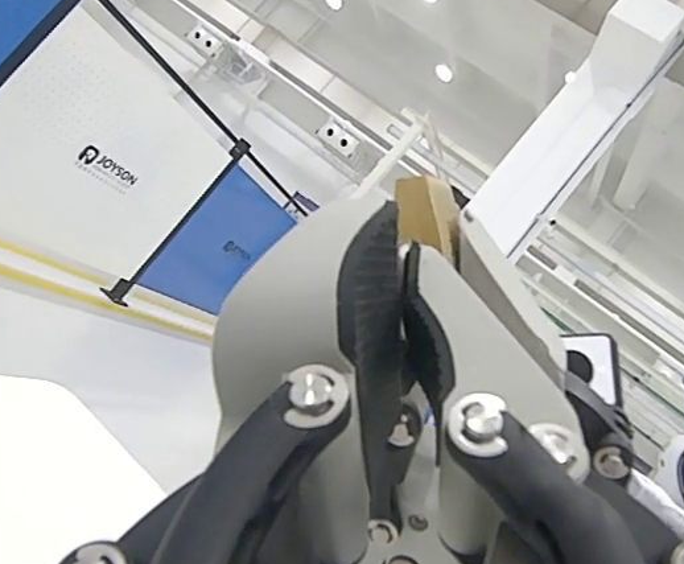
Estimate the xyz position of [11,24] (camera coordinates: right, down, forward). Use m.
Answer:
(-1.158, -0.903, 2.294)

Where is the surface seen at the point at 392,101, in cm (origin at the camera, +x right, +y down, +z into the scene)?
(53.8, -193.5, 670.0)

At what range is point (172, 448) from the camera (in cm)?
251.9

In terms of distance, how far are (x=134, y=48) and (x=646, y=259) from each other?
17.269 feet

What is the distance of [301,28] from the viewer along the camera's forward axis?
22.826 feet

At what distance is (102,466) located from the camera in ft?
2.10

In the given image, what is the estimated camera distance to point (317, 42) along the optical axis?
22.703ft

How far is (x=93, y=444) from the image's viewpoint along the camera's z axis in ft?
2.18

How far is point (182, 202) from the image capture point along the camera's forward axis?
3703 mm

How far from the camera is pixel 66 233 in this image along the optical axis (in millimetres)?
3193

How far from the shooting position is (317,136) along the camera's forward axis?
270.18 inches

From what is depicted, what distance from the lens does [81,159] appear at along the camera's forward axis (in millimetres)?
2957

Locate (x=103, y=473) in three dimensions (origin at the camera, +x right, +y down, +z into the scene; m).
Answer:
(-0.225, 0.181, 0.632)
